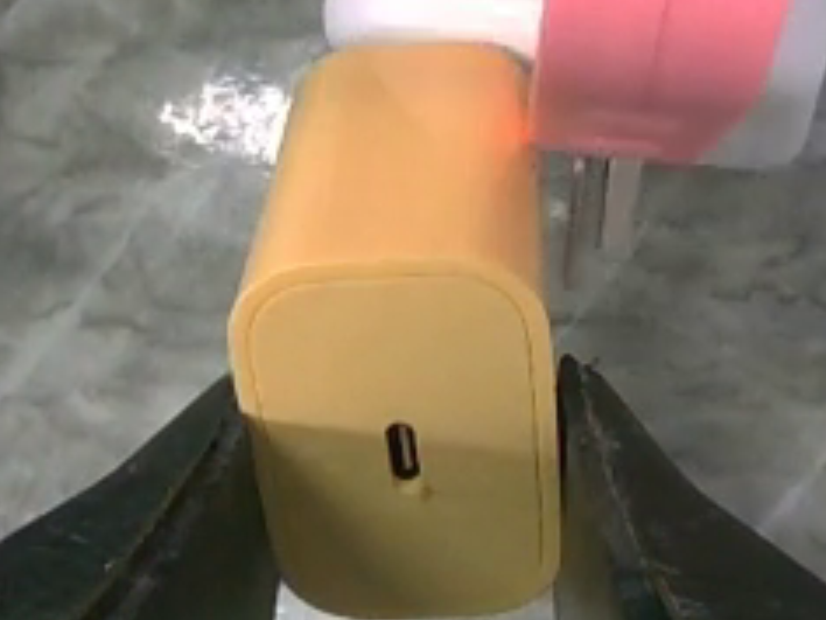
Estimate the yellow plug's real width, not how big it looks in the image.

2.7 centimetres.

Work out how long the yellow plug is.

6.0 centimetres.

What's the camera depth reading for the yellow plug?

11.7 centimetres.

